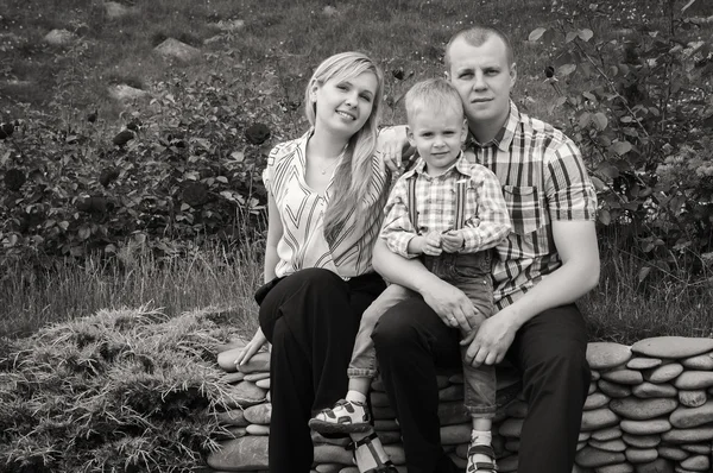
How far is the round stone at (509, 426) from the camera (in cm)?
325.4
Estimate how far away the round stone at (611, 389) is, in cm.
322.5
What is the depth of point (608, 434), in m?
3.256
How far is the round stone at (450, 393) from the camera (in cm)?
331.6
